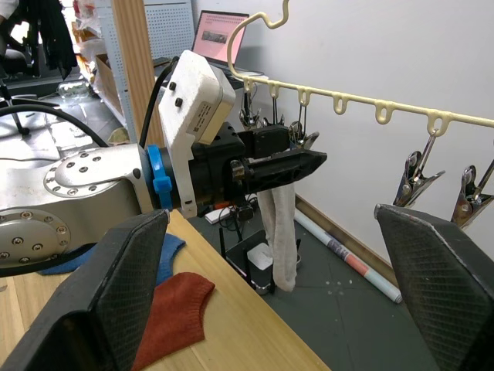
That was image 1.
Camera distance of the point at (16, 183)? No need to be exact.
18 centimetres
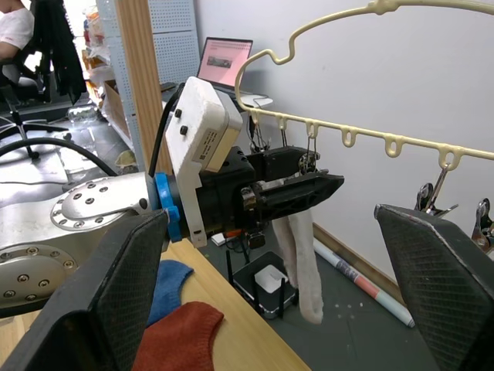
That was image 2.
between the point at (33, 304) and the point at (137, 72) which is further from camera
The point at (137, 72)
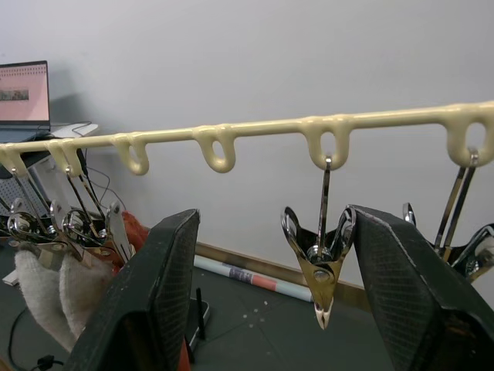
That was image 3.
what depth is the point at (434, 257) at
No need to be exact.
7 centimetres
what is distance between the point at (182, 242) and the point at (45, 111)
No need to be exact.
107 centimetres
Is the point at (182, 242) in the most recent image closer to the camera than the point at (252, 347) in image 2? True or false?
True
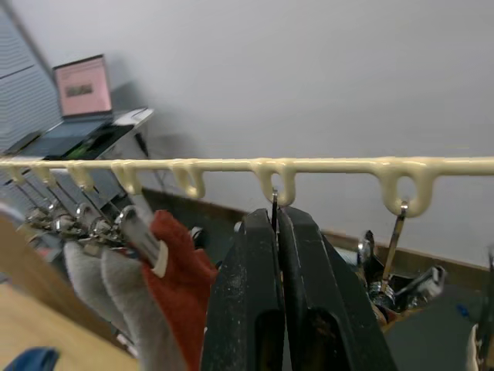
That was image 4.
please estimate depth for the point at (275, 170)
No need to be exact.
11 centimetres
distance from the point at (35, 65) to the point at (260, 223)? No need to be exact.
154 centimetres
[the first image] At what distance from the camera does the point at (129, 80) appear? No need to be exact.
51 centimetres
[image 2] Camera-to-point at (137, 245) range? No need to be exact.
8 centimetres
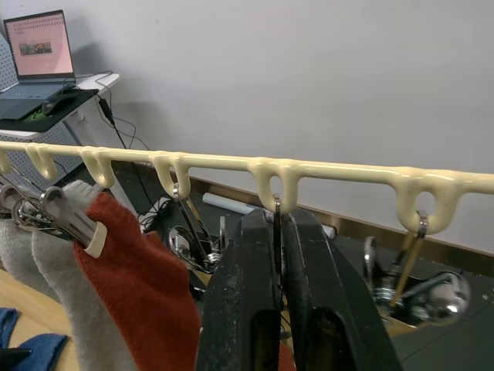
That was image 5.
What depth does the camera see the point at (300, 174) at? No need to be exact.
10 centimetres
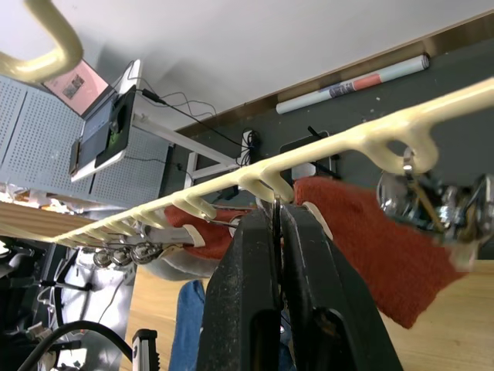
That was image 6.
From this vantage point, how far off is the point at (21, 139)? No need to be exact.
135 centimetres
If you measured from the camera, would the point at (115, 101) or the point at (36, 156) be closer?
The point at (115, 101)
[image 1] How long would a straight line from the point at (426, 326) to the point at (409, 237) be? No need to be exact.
2 centimetres
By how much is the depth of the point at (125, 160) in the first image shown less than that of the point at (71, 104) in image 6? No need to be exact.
103 centimetres
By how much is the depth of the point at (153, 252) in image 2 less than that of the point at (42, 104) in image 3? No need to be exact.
84 centimetres
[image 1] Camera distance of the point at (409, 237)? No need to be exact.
8 centimetres
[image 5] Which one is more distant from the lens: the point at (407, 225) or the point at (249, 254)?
The point at (407, 225)
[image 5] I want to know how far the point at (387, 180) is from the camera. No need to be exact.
9 centimetres
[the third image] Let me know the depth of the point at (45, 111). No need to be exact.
93 centimetres
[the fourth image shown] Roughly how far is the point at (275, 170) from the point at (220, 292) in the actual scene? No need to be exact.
5 centimetres
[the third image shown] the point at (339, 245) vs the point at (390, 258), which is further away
The point at (339, 245)
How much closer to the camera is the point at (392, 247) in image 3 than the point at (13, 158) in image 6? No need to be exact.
126 centimetres
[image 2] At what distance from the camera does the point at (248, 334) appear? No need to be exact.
35 centimetres
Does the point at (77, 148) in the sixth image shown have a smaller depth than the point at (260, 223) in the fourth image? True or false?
False
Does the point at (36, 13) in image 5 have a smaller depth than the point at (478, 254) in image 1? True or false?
False
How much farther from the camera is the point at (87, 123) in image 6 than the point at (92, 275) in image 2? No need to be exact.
121 centimetres
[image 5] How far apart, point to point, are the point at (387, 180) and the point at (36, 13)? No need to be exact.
139 centimetres
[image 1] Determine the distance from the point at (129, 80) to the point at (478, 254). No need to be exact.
54 centimetres
